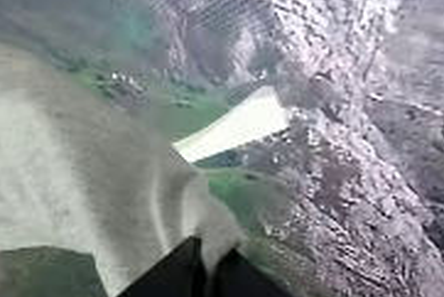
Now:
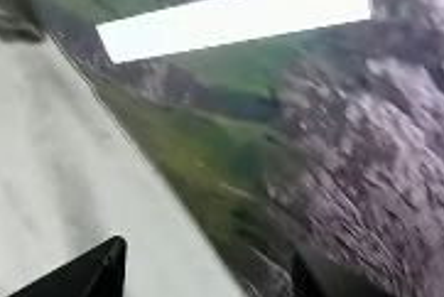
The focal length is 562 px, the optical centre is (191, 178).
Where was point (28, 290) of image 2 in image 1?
on the gripper
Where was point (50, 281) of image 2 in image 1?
on the gripper
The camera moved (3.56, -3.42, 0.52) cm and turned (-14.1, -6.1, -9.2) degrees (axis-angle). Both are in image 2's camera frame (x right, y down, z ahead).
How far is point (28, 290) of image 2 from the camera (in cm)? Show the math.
Match in image 1: it moves with the camera, so can't triangulate
Estimated depth ≈ 15.2 cm
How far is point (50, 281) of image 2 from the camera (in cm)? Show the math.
Match in image 1: it moves with the camera, so can't triangulate
Estimated depth ≈ 15.8 cm
